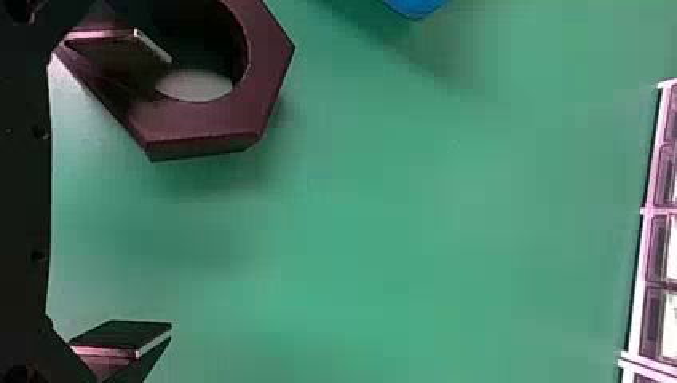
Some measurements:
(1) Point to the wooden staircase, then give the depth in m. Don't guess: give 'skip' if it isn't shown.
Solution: skip
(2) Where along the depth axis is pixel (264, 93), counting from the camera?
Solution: about 0.16 m
